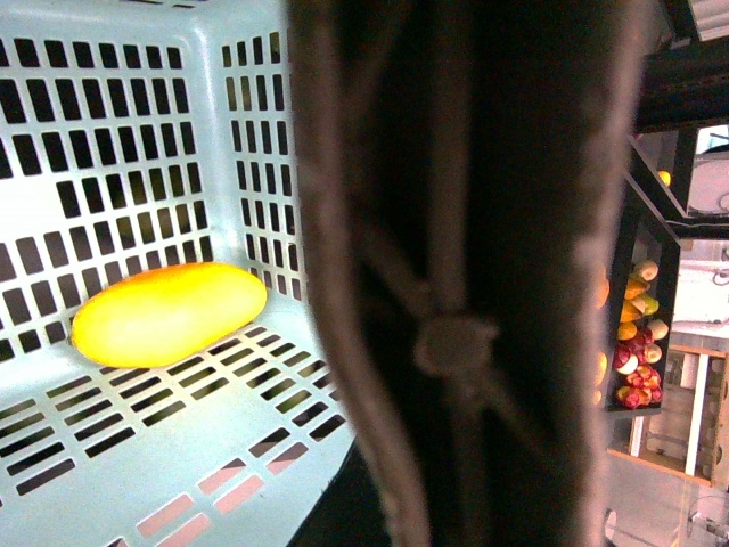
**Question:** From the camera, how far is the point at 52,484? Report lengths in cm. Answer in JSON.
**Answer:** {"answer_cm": 21.7}

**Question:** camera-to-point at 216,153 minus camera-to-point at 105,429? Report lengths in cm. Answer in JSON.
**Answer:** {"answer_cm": 5.6}

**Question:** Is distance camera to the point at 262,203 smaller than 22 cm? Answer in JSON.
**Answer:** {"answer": false}

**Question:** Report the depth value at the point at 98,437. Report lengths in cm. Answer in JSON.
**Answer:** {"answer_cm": 24.3}

